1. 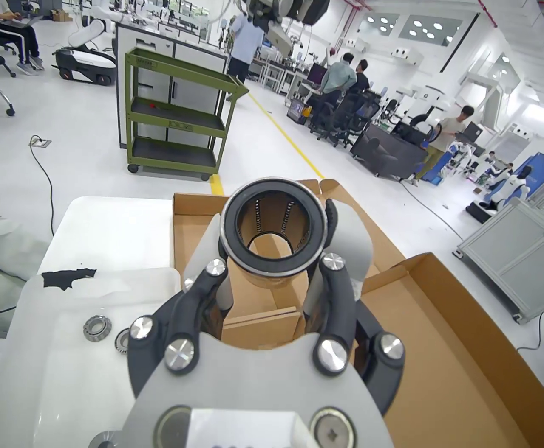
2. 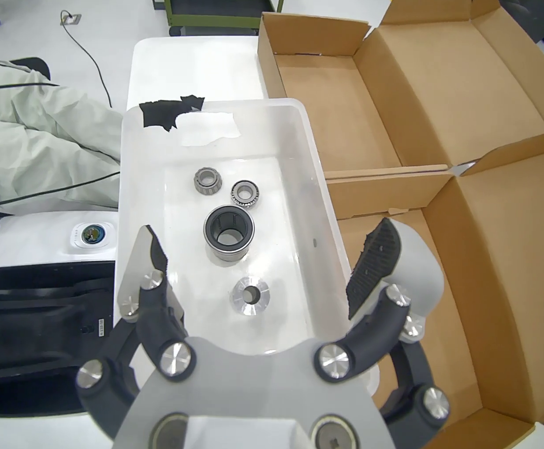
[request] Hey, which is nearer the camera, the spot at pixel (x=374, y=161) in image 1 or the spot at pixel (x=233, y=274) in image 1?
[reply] the spot at pixel (x=233, y=274) in image 1
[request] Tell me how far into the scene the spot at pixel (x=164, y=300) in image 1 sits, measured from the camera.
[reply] 0.4 m
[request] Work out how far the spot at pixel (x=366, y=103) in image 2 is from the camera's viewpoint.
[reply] 0.4 m
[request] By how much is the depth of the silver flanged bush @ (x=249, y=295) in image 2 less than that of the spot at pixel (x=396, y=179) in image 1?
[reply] 3.1 m
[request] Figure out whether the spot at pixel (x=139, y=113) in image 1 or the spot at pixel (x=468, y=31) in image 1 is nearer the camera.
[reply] the spot at pixel (x=139, y=113) in image 1
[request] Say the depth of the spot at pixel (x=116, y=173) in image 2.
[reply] 0.5 m
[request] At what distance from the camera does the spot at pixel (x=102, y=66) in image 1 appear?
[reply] 2.2 m
